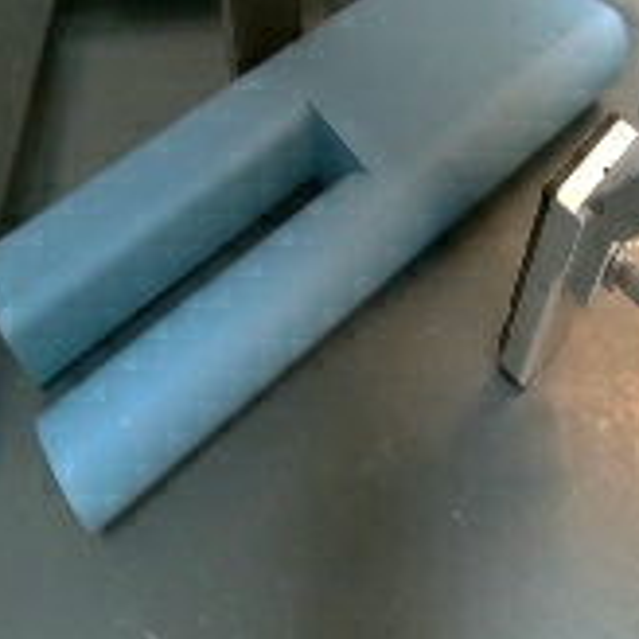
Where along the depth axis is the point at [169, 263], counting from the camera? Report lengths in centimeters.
13.6 centimeters
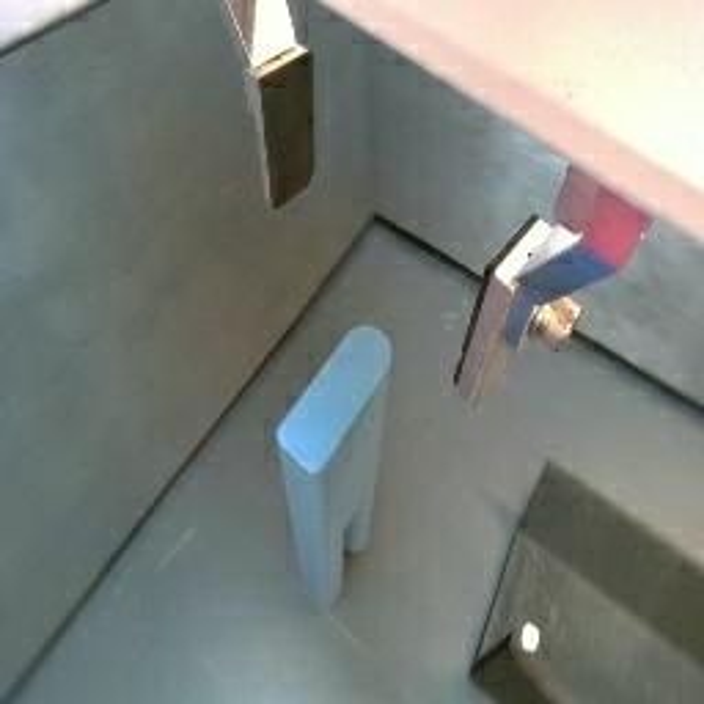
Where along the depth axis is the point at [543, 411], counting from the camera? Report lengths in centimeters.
33.2 centimeters
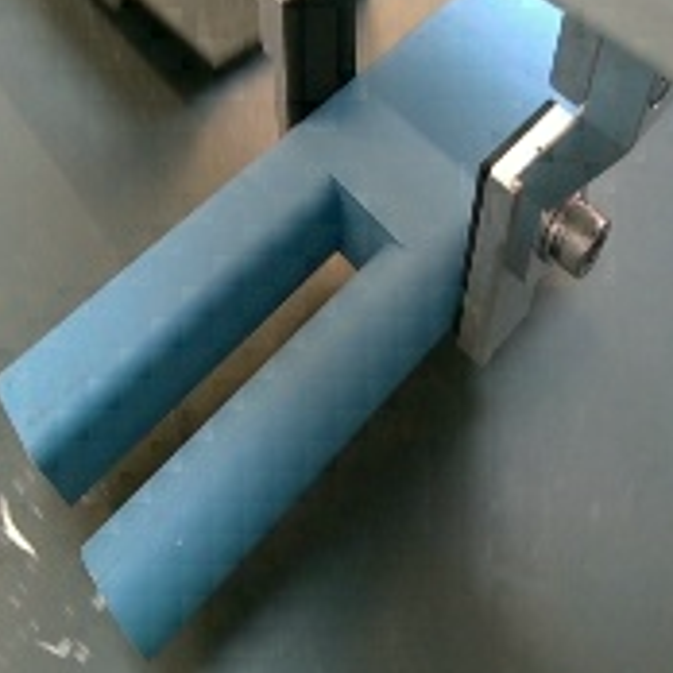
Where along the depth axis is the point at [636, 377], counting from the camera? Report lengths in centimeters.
16.0 centimeters
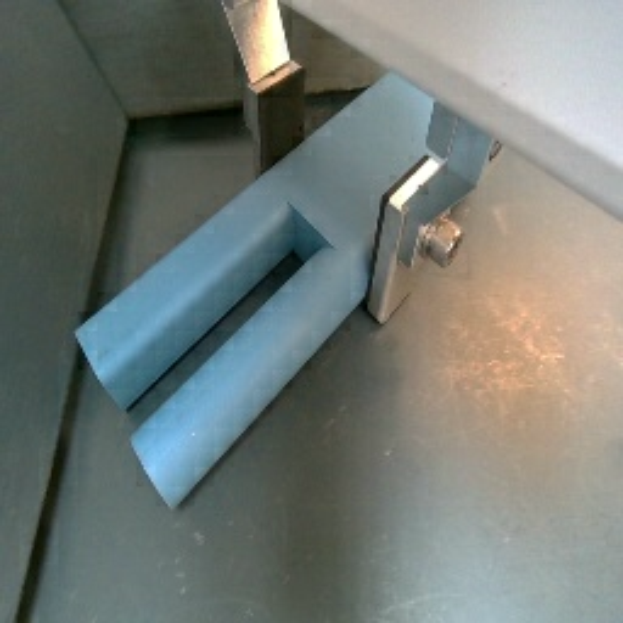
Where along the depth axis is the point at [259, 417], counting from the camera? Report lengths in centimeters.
12.4 centimeters
